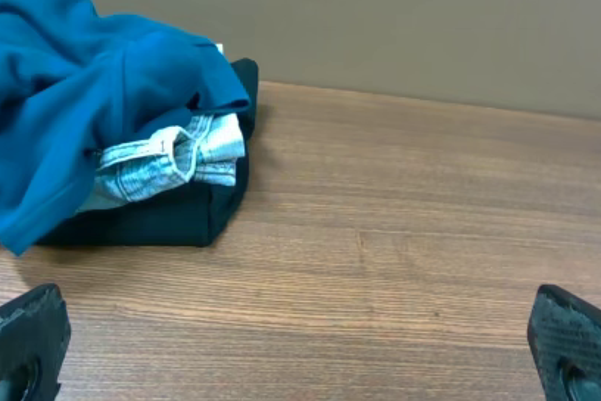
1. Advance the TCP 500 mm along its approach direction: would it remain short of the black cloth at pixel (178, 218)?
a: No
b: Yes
a
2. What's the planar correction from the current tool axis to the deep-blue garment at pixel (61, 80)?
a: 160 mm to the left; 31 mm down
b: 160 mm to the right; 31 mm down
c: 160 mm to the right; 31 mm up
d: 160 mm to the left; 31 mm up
a
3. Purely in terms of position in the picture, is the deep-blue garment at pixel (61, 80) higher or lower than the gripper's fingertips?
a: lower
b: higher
b
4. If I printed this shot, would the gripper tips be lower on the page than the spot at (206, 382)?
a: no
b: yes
a
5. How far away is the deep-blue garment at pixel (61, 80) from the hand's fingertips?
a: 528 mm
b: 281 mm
b
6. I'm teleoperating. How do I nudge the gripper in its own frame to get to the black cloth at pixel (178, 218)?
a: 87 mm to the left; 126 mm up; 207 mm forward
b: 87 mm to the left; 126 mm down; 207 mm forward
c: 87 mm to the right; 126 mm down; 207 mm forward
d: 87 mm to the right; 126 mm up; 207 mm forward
b
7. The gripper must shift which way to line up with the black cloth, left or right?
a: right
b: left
b
